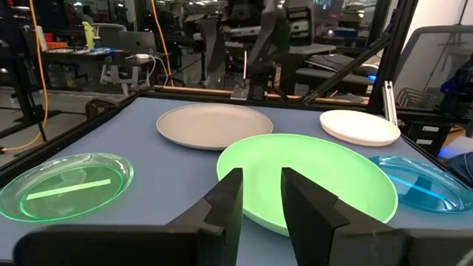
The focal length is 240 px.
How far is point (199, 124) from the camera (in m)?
0.584
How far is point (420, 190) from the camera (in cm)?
39.0
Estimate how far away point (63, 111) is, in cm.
289.2
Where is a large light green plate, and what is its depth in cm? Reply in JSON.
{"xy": [330, 165], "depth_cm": 43.2}
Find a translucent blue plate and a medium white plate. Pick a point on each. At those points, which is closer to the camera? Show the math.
Translucent blue plate: pixel (432, 191), depth ~ 38.6 cm
Medium white plate: pixel (208, 125), depth ~ 57.8 cm
Depths: 38.6 < 57.8
Closer: translucent blue plate
